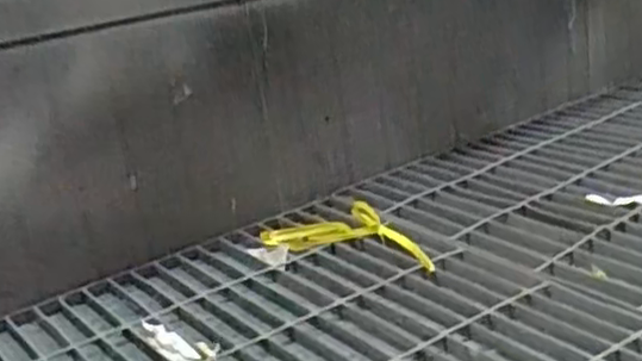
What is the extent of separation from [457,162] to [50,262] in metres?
0.829

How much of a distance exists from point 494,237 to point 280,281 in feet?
1.203

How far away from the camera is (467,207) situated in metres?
1.557

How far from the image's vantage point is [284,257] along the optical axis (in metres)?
1.393

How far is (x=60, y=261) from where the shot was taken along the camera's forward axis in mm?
1380

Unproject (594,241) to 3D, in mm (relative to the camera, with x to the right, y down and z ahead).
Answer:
(439, 98, 1284)

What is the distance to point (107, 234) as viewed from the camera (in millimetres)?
1419

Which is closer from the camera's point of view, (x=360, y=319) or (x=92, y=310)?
(x=360, y=319)

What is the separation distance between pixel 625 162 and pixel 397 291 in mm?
594

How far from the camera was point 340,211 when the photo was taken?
5.029 ft

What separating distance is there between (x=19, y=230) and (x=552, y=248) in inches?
33.97

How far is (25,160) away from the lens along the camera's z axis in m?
1.328

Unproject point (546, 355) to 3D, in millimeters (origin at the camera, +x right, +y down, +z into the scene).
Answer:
(297, 231, 1049)

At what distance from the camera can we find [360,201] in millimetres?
1547

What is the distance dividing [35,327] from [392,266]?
578 millimetres

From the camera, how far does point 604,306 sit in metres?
1.137

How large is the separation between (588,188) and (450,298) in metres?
0.423

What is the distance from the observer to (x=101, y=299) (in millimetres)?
1348

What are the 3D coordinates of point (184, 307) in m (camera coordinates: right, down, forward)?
(-0.213, 0.200, 1.271)
